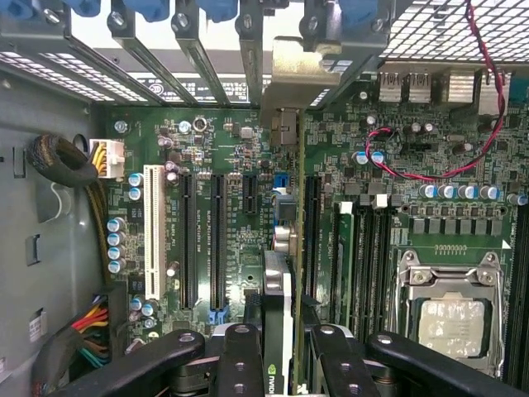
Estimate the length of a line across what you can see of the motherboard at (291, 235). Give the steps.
Physical size ≈ 27.0 cm
Opposite edges: (109, 231), (514, 240)
Size in pixels = √((514 - 109)² + (240 - 231)²) = 405 px
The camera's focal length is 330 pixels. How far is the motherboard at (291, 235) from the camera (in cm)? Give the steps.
Depth = focal length × physical size / size in pixels = 330 × 27.0 / 405 = 22.0 cm
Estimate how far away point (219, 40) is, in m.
0.11
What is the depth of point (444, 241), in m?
0.22
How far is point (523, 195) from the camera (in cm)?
21.4
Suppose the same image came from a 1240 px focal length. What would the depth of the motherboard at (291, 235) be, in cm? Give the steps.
Depth = focal length × physical size / size in pixels = 1240 × 27.0 / 405 = 82.7 cm
